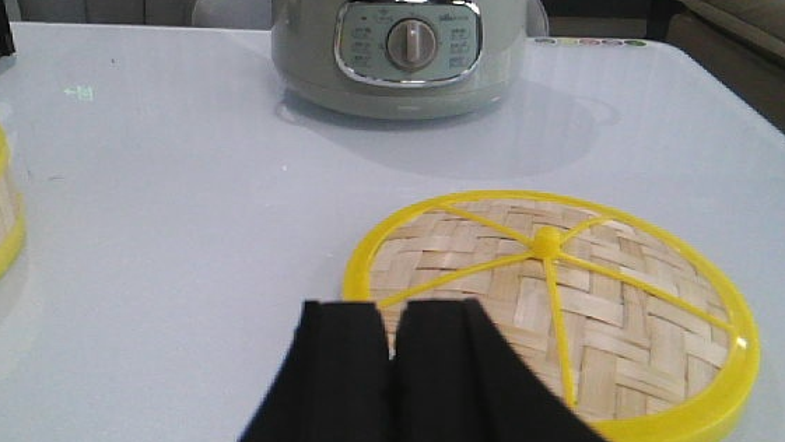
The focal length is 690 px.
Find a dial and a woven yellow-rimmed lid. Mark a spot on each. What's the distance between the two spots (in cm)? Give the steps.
Dial: at (412, 45), depth ≈ 55.1 cm
Woven yellow-rimmed lid: at (627, 322), depth ≈ 34.2 cm
Gap in the image plane ≈ 19.9 cm
Depth gap = 55.1 - 34.2 = 20.9 cm
Distance = sqrt(gap in the image plane^2 + depth gap^2) = sqrt(19.9^2 + 20.9^2) = 28.9 cm
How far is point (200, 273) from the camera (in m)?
0.419
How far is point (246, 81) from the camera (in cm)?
70.7
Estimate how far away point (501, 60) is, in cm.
60.4
